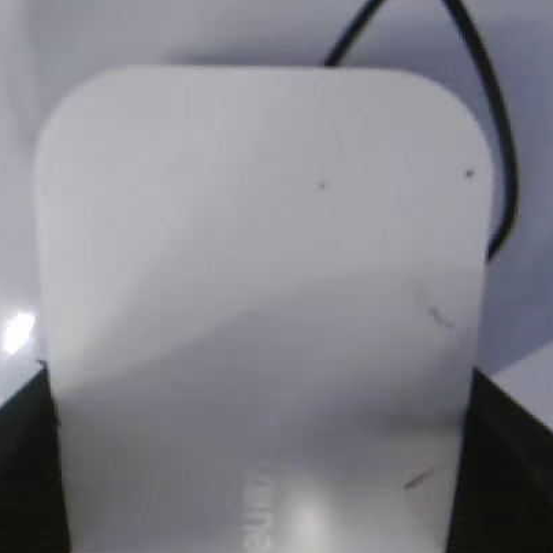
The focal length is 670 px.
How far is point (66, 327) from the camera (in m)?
0.098
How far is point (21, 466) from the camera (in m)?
0.088
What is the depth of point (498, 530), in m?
0.088
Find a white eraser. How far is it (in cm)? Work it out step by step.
Location: (259, 299)
Edge pixels: (45, 338), (477, 338)
Size in pixels = 477 − 45 = 432 px
Real size ≈ 6.3 cm
Distance from the camera = focal length × real size / size in pixels = 670 × 6.3 / 432 = 9.8 cm
